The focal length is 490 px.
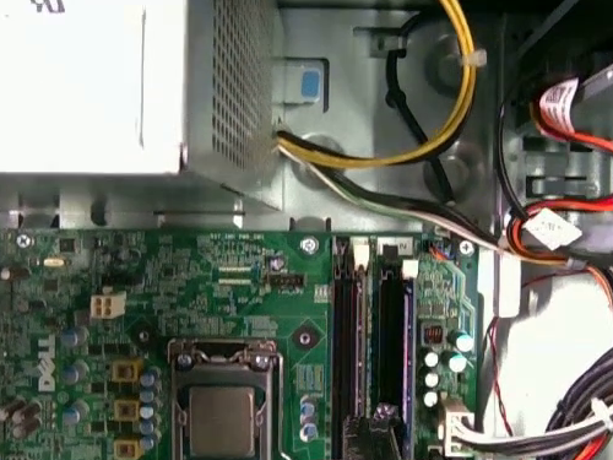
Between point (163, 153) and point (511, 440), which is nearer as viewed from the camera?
point (163, 153)

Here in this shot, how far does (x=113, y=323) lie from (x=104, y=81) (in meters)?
0.170

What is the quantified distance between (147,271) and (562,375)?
0.209 metres

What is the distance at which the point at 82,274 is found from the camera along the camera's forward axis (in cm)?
23.3

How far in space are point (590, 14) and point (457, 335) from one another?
13.6 centimetres

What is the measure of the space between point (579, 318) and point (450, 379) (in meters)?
0.076

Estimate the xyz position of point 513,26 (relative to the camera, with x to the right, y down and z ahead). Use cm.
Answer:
(9.9, -9.7, 22.8)

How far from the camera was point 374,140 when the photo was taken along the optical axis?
0.236 meters

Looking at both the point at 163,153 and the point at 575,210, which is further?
the point at 575,210

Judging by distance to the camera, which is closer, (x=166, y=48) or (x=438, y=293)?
(x=166, y=48)

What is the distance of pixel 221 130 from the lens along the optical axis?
113mm

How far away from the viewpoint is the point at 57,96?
8.7 cm

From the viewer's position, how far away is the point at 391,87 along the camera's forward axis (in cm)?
23.4

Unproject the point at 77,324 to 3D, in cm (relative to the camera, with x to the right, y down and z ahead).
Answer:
(-10.4, 4.3, 22.7)

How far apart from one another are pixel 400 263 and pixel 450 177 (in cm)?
5.3

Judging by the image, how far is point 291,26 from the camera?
240mm

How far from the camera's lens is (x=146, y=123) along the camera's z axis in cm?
8.6

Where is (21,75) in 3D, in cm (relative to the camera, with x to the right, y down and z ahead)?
(-4.9, -2.7, 8.8)

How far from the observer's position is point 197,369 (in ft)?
0.735

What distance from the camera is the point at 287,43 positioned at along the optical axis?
240 mm

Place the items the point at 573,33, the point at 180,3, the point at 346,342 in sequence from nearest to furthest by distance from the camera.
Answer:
the point at 180,3
the point at 573,33
the point at 346,342

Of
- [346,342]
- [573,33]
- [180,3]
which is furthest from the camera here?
[346,342]

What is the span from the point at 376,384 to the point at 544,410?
0.297ft
